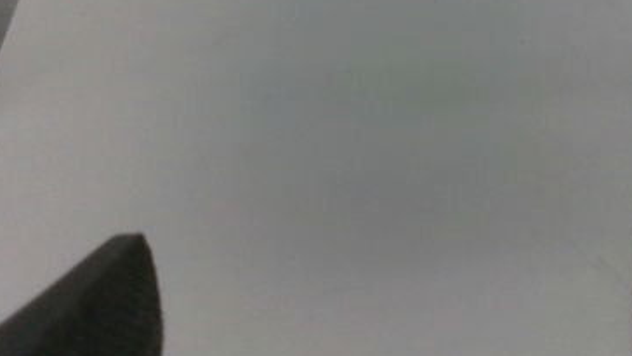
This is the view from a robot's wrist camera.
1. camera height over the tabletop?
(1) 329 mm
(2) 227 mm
1
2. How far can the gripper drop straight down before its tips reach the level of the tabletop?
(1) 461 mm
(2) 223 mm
2
